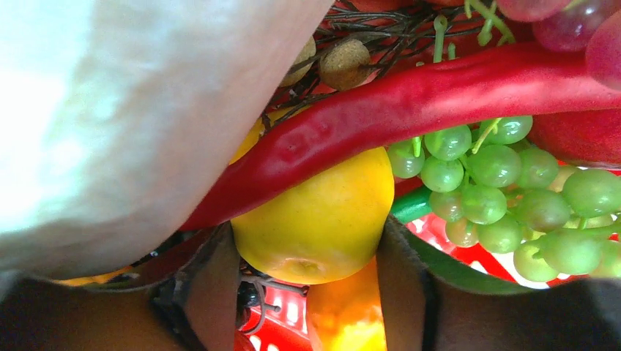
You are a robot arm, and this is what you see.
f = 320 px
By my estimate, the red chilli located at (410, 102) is 3.7 inches from the camera.
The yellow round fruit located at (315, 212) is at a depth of 4.2 inches.
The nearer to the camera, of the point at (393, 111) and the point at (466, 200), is the point at (393, 111).
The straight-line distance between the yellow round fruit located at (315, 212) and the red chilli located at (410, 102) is 1.8 inches.
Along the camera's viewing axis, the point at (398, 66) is 5.6 inches out.
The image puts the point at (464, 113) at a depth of 3.7 inches.
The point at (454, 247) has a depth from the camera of 7.3 inches.
